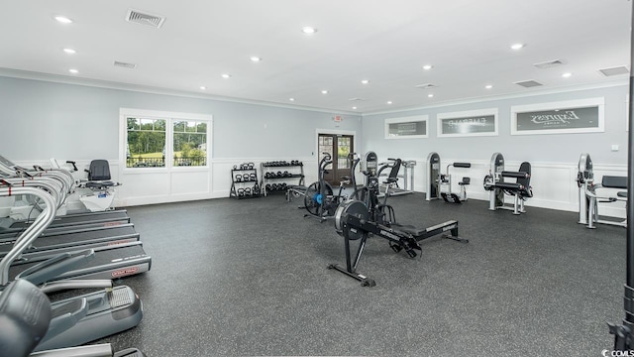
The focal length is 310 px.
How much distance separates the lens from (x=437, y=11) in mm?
3258

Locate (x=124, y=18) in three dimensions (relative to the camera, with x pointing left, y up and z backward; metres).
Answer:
(2.19, 1.82, -3.47)

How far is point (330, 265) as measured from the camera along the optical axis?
11.4 feet

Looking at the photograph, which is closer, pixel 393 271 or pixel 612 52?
pixel 393 271

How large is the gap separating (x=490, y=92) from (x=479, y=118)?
1012 mm

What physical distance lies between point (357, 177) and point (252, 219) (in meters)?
6.44

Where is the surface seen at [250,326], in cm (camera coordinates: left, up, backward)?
(51, -112, -231)

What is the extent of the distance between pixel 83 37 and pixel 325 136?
7512 mm

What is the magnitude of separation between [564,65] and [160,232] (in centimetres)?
727

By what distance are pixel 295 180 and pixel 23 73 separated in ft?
22.0

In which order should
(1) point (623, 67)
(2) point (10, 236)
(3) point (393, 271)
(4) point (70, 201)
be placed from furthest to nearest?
(4) point (70, 201) → (1) point (623, 67) → (2) point (10, 236) → (3) point (393, 271)

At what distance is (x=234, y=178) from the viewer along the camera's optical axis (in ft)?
28.5

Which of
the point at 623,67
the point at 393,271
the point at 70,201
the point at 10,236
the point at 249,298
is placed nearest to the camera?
the point at 249,298

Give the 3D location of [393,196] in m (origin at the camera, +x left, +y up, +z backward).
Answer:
(-2.21, -0.53, -8.79)

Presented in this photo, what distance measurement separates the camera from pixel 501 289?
9.64 feet

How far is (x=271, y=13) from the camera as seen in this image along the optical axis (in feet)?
10.9

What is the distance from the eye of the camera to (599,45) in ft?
13.8

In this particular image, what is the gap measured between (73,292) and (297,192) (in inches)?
209

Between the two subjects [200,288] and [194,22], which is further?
[194,22]

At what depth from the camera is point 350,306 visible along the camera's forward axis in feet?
8.57

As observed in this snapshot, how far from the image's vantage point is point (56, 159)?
630cm

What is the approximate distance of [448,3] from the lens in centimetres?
309

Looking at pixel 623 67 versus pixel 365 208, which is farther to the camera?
pixel 623 67
